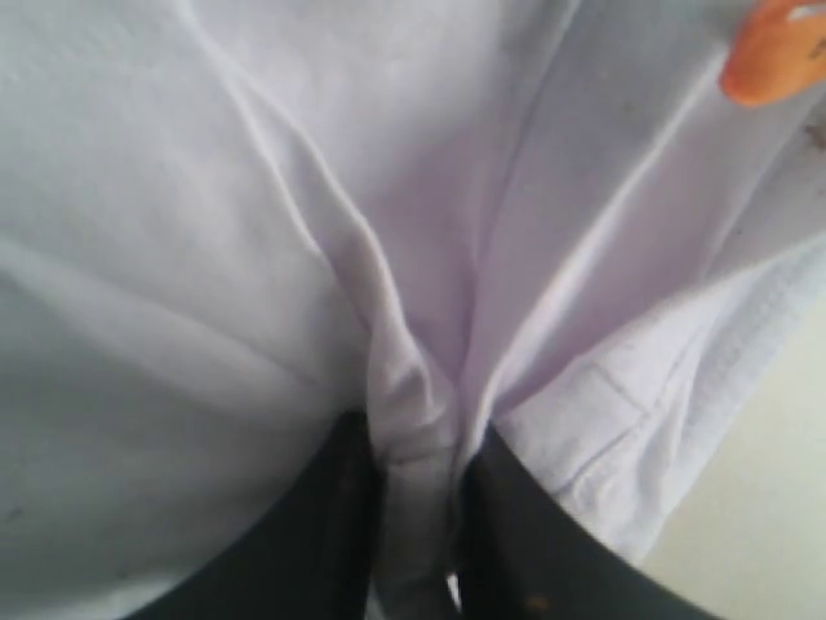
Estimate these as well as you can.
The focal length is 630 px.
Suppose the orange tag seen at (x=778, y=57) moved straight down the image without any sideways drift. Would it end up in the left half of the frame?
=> no
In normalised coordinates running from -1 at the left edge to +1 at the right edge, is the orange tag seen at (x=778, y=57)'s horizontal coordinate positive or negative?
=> positive
